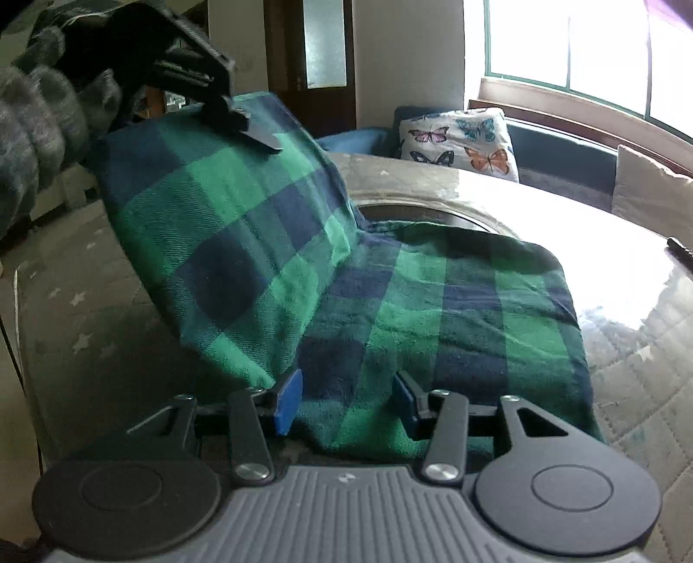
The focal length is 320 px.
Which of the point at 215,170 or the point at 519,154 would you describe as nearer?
the point at 215,170

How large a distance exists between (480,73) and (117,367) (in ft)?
8.601

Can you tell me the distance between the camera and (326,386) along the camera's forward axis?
0.163 metres

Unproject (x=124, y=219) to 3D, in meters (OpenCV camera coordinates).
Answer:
(-0.097, -0.036, 0.114)

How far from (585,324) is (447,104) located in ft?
6.451

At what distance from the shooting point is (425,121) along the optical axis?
4.968 ft

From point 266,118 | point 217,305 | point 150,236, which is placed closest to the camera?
point 150,236

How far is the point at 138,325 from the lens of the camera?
225 millimetres

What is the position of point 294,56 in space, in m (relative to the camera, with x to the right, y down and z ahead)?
(-0.441, -2.121, 2.184)

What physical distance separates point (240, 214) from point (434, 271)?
152mm

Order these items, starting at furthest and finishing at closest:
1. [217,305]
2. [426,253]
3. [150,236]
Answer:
[426,253] > [217,305] > [150,236]

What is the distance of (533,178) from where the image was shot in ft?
4.764

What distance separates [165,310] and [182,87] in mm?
134

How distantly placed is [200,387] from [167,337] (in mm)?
65

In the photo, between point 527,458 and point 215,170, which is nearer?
point 527,458

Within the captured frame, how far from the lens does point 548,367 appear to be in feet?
0.514

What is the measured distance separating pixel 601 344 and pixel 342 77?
2773 mm

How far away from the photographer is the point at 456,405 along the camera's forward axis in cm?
8.8

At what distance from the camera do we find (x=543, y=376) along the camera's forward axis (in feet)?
0.503

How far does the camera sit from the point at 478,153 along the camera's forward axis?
1.372 metres

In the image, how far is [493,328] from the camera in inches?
7.28

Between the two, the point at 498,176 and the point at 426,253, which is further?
the point at 498,176

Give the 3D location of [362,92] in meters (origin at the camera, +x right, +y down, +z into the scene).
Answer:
(0.118, -1.452, 1.902)
